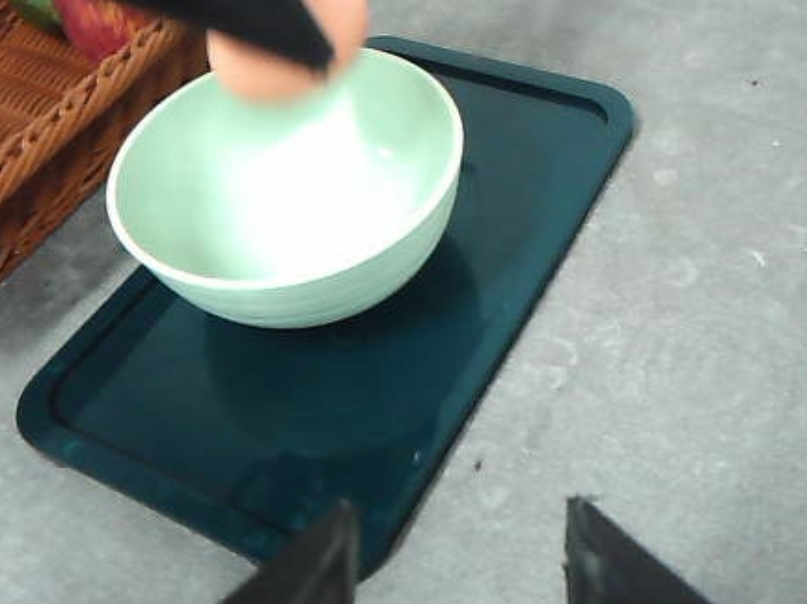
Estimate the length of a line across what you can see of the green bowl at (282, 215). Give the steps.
Real span ~ 12.4 cm
Opposite edges: (112, 224), (457, 167)
Span in the image = sqrt((457 - 112)**2 + (224 - 167)**2) = 350 px
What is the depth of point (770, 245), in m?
0.347
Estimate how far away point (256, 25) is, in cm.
26.6
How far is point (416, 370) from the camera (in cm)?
32.3
